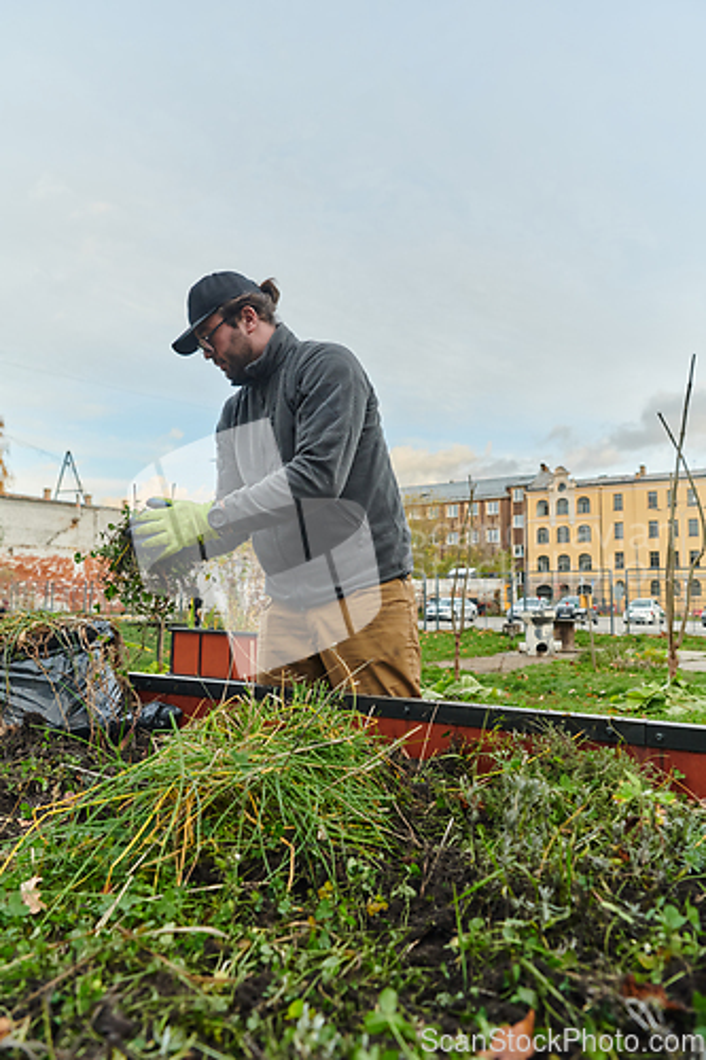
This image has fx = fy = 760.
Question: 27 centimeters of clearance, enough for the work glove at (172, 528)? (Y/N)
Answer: Y

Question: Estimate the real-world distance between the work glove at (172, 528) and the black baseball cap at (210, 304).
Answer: 57 centimeters

